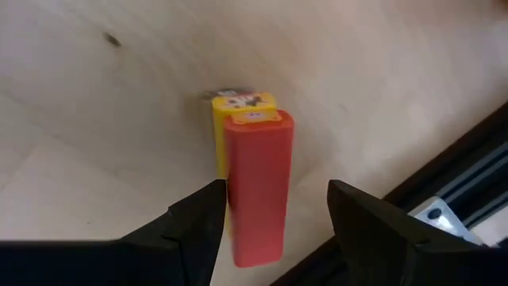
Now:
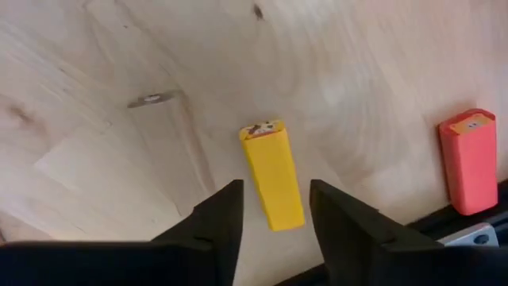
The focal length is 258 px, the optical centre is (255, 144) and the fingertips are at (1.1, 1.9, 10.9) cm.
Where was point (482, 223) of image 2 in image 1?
[433, 197]
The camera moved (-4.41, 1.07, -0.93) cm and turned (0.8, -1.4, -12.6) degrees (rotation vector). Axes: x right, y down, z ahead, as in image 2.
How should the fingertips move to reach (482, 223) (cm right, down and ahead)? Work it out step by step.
Same point in image 1: (433, 197)
Lens distortion: small
With the camera's turn undone = (433, 197) rotated by (-0.8, 1.4, 12.6) degrees = (426, 241)
Parallax in x = 426 − 482 = -56 px
Pixels from centre = 426 − 255 = 171 px
Depth = (focal length × move right − pixels from centre × move ahead) ÷ parallax = (258 × (-4.41) − 171 × (-0.93)) ÷ (-56) = (-1137.78 − (-159.03)) ÷ (-56) = -978.75 ÷ (-56) = 17.5 cm
Right of the camera ≈ 15.7 cm
Down from the camera ≈ 5.5 cm
From the fingertips = (right, down, depth) − fingertips = (15.7, 5.5, 17.5) − (1.1, 1.9, 10.9) = (14.6, 3.6, 6.6) cm
Would the fingertips close on that exact spot? no
